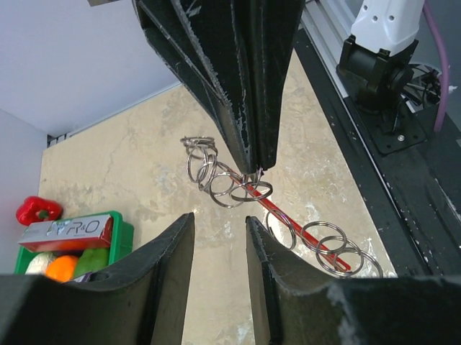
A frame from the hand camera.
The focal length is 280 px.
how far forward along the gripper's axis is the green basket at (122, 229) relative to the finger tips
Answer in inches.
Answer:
7.7 in.
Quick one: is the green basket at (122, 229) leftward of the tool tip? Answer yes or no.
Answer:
Yes.
